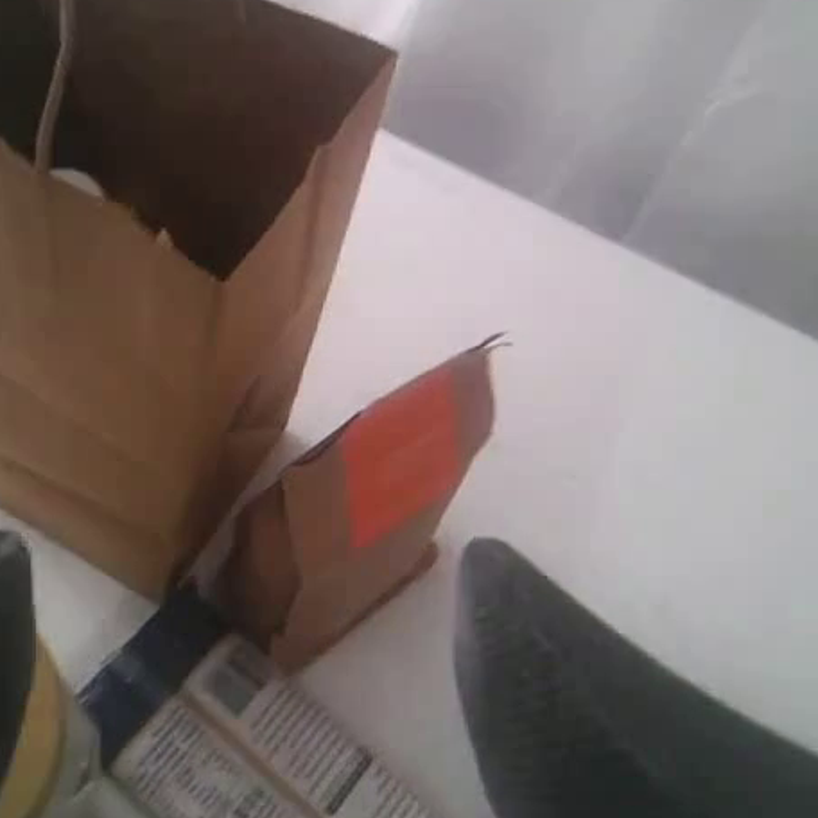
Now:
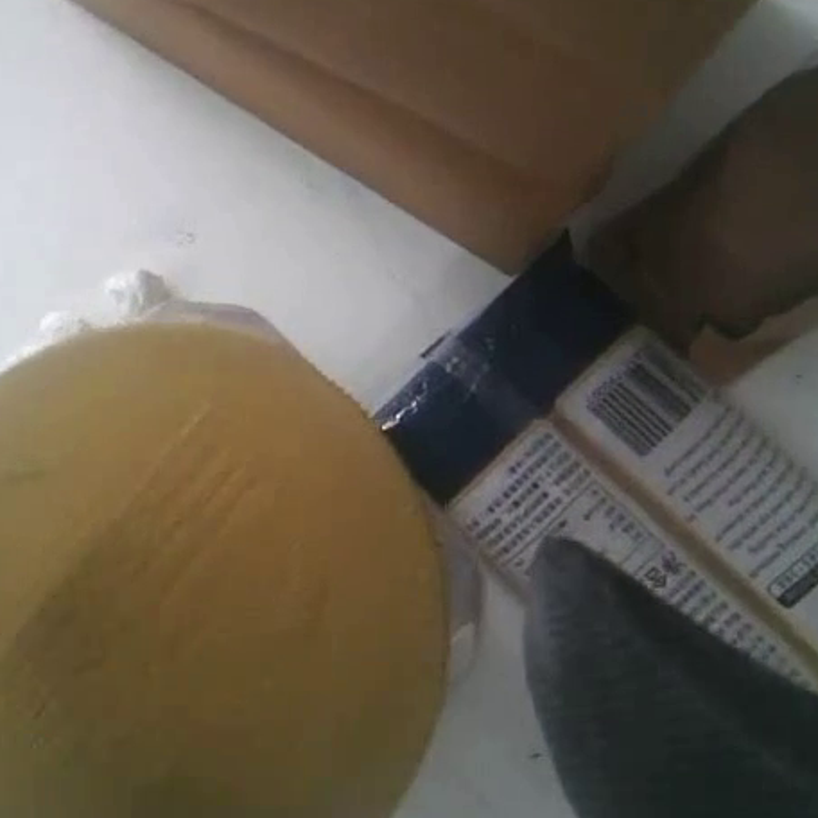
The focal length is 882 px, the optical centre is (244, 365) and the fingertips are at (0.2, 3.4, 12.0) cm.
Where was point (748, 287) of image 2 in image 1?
[275, 596]
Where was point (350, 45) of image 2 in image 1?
[42, 456]
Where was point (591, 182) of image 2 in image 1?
[197, 539]
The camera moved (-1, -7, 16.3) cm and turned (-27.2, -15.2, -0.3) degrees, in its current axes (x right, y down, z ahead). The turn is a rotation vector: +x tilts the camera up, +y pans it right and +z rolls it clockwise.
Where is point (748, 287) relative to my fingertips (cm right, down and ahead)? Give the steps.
Same point in image 1: (275, 596)
Lens distortion: small
Corrected for the turn = (275, 596) rotated by (27.2, 15.2, 0.3) degrees = (520, 168)
Parallax in x = 520 - 748 = -228 px
Pixels from centre = 520 - 244 = 276 px
Depth = (focal length * move right - pixels from centre * move ahead) / parallax = (882 * (-1) - 276 * 16.3) / (-228) = (-882 - 4498.8) / (-228) = -5380.8 / (-228) = 23.6 cm
Right of the camera ≈ 13.3 cm
Down from the camera ≈ -2.0 cm
From the fingertips = (right, down, depth) - fingertips = (13.3, -2.0, 23.6) - (0.2, 3.4, 12.0) = (13.1, -5.4, 11.6) cm
Between the fingers? no
